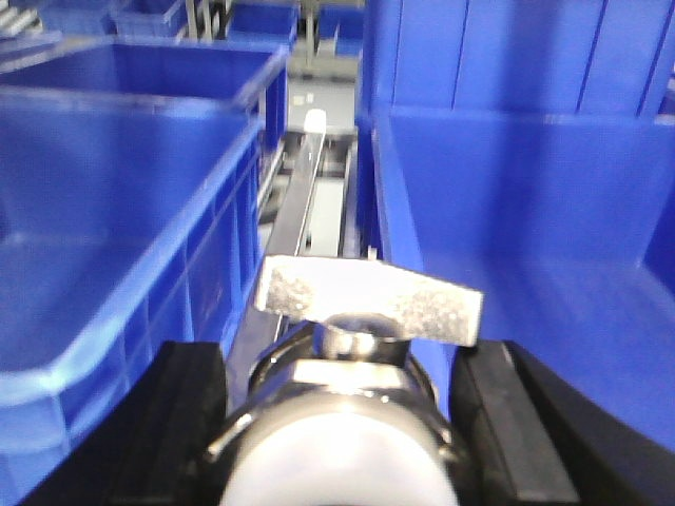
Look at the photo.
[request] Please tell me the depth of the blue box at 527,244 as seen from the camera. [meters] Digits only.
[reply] 0.601
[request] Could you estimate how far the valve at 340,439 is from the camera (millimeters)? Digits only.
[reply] 82
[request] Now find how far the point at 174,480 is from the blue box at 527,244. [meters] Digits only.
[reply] 0.583
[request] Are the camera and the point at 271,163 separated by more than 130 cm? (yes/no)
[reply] No.
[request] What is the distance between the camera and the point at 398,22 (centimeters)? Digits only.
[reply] 53.4
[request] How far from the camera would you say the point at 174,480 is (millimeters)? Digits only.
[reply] 72
